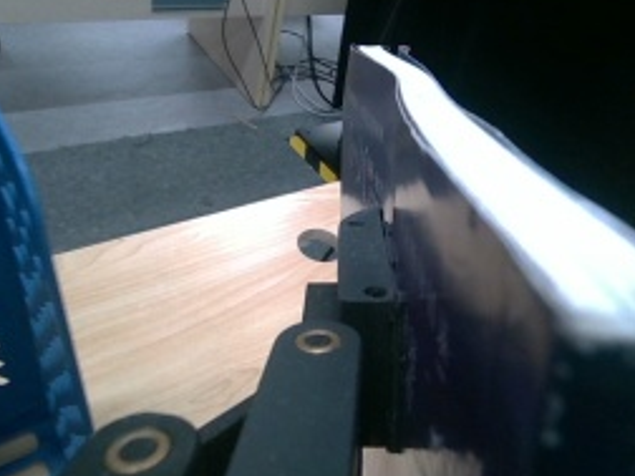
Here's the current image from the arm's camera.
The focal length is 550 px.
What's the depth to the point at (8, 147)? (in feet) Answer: ~0.6 feet
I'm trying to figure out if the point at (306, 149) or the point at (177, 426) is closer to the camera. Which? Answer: the point at (177, 426)
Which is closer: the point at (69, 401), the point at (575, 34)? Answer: the point at (69, 401)
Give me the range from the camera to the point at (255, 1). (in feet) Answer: ~5.4 feet
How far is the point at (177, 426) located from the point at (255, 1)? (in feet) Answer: ~5.7 feet
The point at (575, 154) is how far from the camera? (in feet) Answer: ~4.3 feet
